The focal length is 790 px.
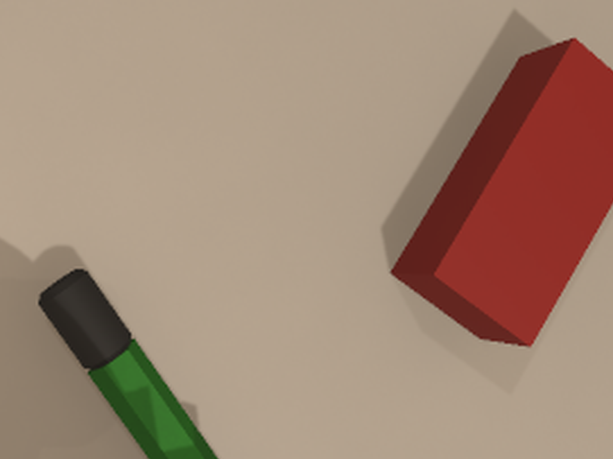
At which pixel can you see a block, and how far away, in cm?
(528, 193), 14.0 cm

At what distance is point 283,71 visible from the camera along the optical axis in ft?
0.45

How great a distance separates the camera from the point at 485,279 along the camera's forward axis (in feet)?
0.45

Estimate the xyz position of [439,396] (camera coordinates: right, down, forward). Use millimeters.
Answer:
(23, 30, 148)

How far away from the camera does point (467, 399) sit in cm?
15.1

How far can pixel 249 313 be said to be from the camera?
13.3 centimetres

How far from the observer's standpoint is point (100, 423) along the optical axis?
0.400ft

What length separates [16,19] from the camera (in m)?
0.12

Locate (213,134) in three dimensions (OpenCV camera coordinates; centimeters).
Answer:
(-1.5, -1.6, 13.2)

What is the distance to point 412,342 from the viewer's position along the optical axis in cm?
14.6

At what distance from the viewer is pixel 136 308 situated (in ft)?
0.41
